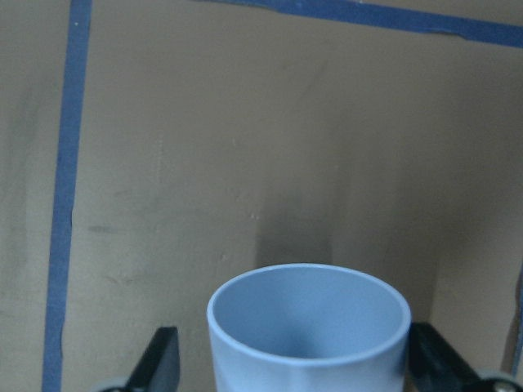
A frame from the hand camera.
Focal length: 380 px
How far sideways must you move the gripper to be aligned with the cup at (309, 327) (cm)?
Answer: Right: 1.0 centimeters
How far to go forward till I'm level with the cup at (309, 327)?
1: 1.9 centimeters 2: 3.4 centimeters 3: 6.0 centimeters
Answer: 1
